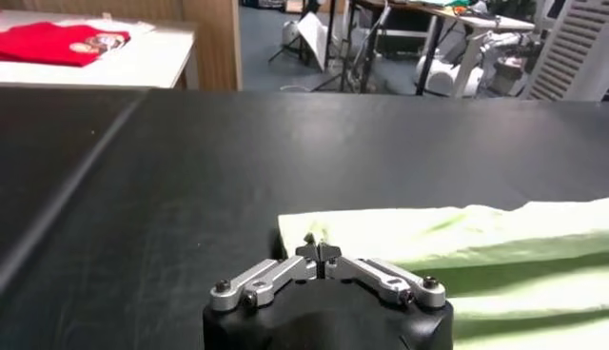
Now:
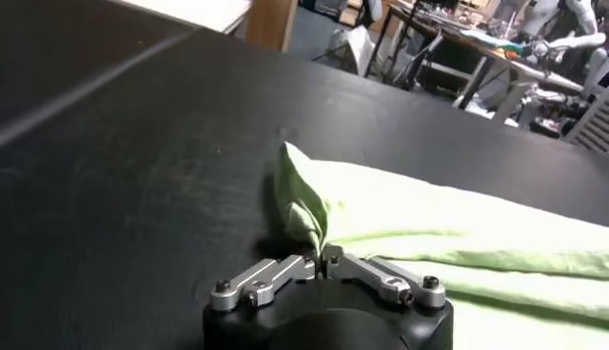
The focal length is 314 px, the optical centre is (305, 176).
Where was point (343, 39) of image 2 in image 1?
[294, 30]
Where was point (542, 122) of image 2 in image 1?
[505, 61]
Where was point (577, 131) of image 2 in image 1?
[539, 69]
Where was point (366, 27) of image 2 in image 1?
[315, 12]
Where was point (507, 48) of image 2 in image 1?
[454, 4]
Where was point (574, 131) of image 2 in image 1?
[536, 70]
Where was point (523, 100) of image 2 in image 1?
[482, 48]
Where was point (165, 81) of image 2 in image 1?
[129, 169]
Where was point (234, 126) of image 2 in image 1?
[209, 200]
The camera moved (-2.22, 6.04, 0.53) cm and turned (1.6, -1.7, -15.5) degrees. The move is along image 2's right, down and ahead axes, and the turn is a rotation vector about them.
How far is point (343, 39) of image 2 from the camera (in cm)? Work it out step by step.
Match in image 1: (294, 30)
Lens distortion: small
Without the rotation = (294, 30) rotated by (-1.6, 1.7, 15.5) degrees = (341, 44)
Shift in y = 44 − 39 = 5 px, too small to triangulate
Estimated depth ≈ 363.6 cm
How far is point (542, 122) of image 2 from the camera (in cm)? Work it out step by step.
Match in image 1: (505, 61)
Lens distortion: small
Without the rotation = (505, 61) rotated by (-1.6, 1.7, 15.5) degrees = (540, 128)
Shift in y = 128 − 122 = 6 px, too small to triangulate
Estimated depth ≈ 292.6 cm
